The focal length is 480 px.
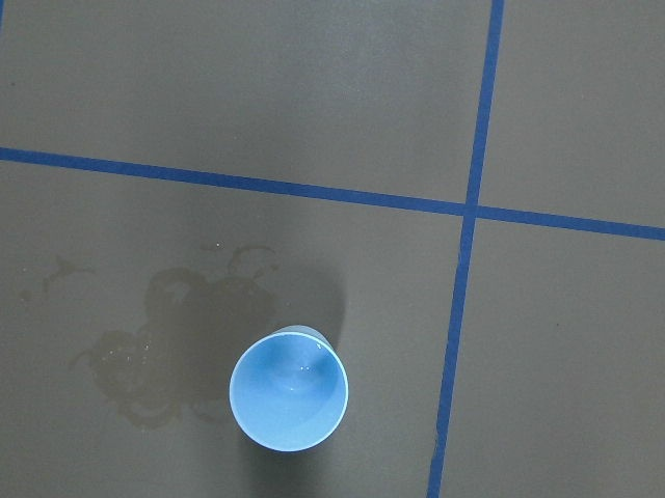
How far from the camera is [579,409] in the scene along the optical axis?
1.286 feet

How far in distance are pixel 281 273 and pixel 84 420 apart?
0.660ft

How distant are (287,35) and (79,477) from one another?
1.307 feet

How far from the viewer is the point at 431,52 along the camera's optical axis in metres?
0.38

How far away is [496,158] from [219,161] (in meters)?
0.22

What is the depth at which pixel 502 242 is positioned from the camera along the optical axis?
15.28 inches

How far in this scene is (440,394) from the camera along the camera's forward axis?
1.285ft

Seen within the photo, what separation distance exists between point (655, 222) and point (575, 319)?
10.2 centimetres

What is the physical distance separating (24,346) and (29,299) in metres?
0.04

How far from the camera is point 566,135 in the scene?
386 mm

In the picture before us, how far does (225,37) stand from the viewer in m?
0.38

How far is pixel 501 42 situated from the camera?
384 millimetres

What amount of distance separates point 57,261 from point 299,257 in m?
0.20

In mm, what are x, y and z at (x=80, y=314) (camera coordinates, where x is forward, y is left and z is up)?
(388, 205, -55)

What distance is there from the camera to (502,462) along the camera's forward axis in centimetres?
39.3

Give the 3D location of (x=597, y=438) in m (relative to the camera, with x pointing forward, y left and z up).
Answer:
(0.393, -0.218, -0.157)

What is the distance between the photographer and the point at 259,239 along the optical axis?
0.39 meters

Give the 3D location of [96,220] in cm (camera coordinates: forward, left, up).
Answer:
(38.7, 19.1, 2.2)
